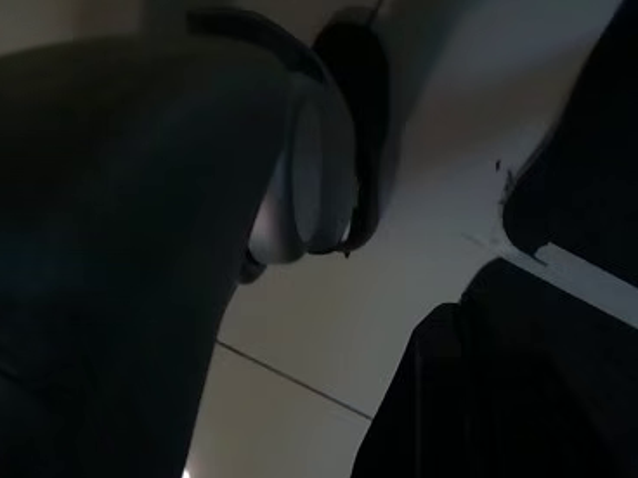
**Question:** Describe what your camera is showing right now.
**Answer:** It's a dim view of a pale surface with thin dark seam lines. A large dark shape fills the left side, with a curved grey and black object next to it near the top. More black shapes reach in from the right, with a pale strip between two of them.

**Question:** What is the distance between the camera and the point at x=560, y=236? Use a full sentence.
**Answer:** From where the picture was taken, the point at x=560, y=236 is about 57.3 centimetres away.

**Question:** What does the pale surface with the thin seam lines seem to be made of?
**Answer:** Ceramic tile, most likely

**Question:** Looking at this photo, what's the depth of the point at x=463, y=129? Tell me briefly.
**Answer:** The point at x=463, y=129 is at a depth of 56.8 centimetres.

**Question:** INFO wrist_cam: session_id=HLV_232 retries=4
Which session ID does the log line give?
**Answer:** HLV_232

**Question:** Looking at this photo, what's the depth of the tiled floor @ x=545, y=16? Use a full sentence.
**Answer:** By my estimate, the tiled floor @ x=545, y=16 is 53.1 centimetres from the camera.

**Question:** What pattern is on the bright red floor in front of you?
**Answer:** The floor isn't bright red; it's pale and looks greyish in the dim light.

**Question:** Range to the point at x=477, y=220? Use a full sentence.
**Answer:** The point at x=477, y=220 has a depth from the camera of 58.6 centimetres.

